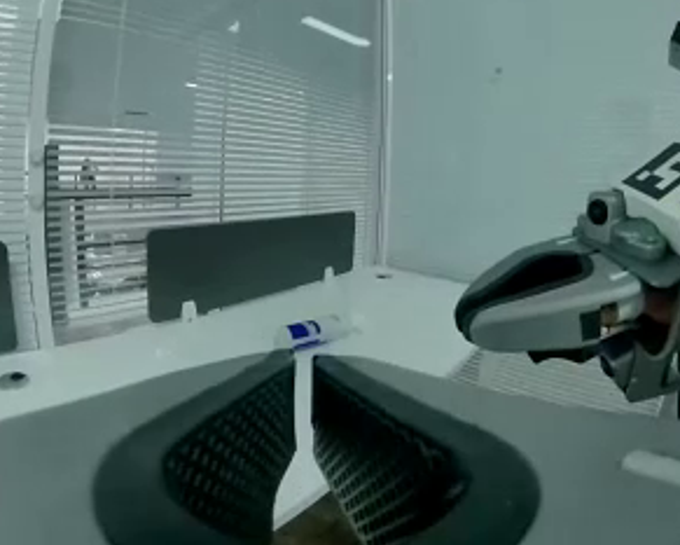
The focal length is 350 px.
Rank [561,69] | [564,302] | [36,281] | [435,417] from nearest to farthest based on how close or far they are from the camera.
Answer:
[435,417], [564,302], [36,281], [561,69]

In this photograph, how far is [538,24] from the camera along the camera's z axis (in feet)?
3.109

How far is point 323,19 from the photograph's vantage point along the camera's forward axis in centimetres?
104.6

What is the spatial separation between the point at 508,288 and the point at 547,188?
1.066 m

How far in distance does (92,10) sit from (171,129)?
348 mm

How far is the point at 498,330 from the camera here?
214mm

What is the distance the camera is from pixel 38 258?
0.597 metres

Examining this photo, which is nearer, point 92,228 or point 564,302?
point 564,302

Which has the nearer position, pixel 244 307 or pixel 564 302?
pixel 564 302

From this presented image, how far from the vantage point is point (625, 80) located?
2.774 ft

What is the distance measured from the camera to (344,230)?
1.318 m

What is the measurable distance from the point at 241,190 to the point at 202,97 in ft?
0.951

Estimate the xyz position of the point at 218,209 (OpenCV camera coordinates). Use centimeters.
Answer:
(-33.6, -16.7, 92.8)

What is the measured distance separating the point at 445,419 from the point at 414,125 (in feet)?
4.759

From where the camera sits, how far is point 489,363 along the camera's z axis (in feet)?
4.285

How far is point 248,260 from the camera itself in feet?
3.300

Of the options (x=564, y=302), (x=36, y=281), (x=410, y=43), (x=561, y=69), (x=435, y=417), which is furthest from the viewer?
(x=410, y=43)

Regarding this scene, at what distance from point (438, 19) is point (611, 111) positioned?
0.740m

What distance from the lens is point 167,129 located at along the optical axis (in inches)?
29.79

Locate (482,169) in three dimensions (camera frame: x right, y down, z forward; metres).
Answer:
(0.529, -0.357, 1.221)

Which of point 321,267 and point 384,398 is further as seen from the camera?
point 321,267

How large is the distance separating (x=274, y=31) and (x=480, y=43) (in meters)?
0.768

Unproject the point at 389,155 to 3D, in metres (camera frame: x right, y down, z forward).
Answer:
(0.218, -0.492, 1.451)
